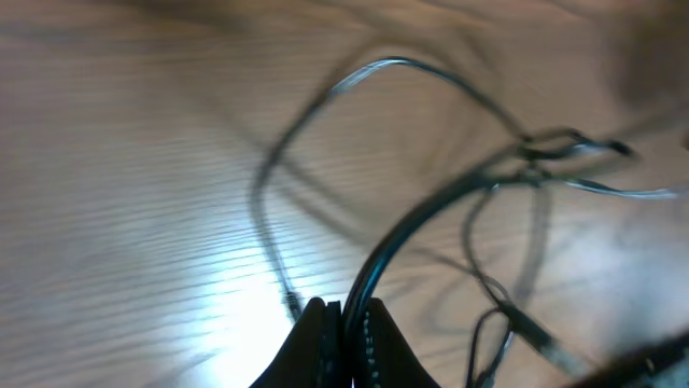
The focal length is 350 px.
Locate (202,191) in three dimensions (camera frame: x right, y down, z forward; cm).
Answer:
(-8.3, -0.2, 20.1)

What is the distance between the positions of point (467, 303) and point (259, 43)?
0.254 metres

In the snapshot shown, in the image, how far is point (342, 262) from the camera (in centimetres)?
24.4

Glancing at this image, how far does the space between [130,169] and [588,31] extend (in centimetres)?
34.7

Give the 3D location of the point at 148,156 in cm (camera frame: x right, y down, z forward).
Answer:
(-10.7, -2.0, 18.6)

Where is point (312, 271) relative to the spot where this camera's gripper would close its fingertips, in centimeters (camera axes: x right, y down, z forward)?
(-2.2, 1.8, 14.2)

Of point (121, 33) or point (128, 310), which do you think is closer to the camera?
point (121, 33)

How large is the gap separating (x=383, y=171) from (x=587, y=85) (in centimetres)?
20.2

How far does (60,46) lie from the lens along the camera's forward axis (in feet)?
0.537

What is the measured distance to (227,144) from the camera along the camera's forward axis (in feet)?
0.656

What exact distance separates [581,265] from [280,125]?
32.4cm

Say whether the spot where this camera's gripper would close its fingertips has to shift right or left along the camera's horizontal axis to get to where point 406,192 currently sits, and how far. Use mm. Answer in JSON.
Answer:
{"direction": "right", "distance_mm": 43}

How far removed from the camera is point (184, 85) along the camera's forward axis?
18.6 cm

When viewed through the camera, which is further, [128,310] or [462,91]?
[462,91]

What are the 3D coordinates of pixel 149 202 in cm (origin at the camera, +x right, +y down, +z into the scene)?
(-10.9, 0.4, 19.1)

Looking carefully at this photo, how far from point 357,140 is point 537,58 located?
0.530 ft

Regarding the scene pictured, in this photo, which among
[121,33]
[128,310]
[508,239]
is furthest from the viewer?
[508,239]

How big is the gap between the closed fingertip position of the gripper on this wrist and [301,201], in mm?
134

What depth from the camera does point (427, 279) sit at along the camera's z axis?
275 mm

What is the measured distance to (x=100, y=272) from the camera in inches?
7.48

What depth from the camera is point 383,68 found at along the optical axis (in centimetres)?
22.4

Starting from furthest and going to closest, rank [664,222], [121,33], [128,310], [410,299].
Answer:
[664,222] → [410,299] → [128,310] → [121,33]

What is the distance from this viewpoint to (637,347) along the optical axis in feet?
1.367

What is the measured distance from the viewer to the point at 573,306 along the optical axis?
352mm

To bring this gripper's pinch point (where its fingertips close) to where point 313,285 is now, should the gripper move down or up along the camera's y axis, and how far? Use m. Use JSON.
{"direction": "down", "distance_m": 0.028}

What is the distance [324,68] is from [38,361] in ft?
0.748

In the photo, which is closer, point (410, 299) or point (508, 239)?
point (410, 299)
